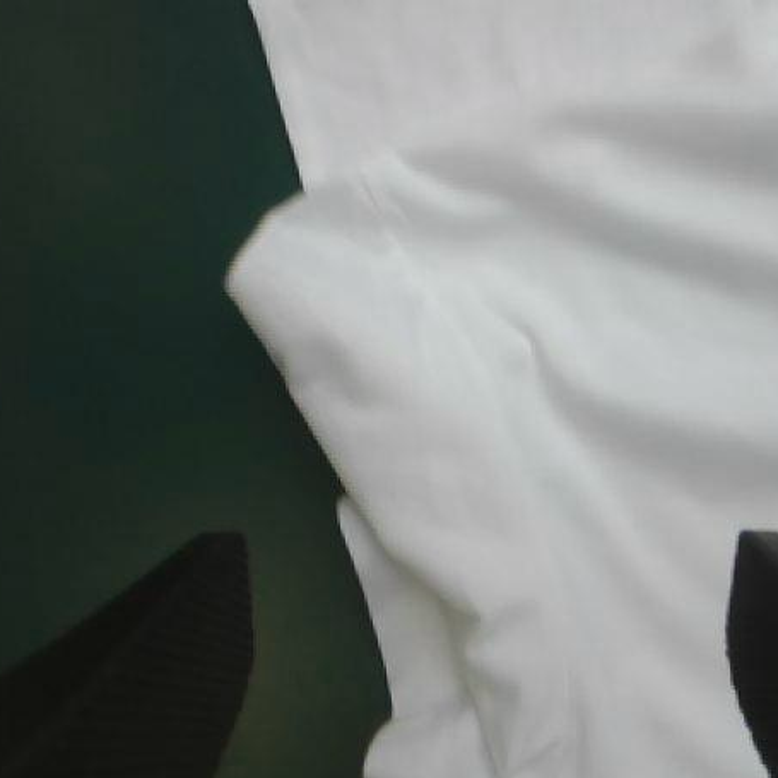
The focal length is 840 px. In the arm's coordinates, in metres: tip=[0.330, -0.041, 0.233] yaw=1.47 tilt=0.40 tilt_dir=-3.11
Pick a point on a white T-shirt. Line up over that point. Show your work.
White T-shirt: at (618, 324)
Spot straight below the gripper: (521, 479)
Offset right in the picture ≈ 0.034 m
Offset up in the picture ≈ 0.051 m
Picture right, in the arm's axes = (cos(yaw), sin(yaw)) = (cos(1.47), sin(1.47)) = (0.101, 0.995)
Picture up, in the arm's axes = (-sin(yaw), cos(yaw)) = (-0.995, 0.101)
Move = offset right × picture right + offset up × picture up = 0.034 × (0.101, 0.995) + 0.051 × (-0.995, 0.101) = (-0.047, 0.039) m
New position = tip + move = (0.330, -0.041) + (-0.047, 0.039) = (0.283, -0.002) m
Length of the move = √((-0.047)² + 0.039²) = 0.061 m
Lined up before the move (within 0.02 m)? 0.061 ≥ 0.02, so no
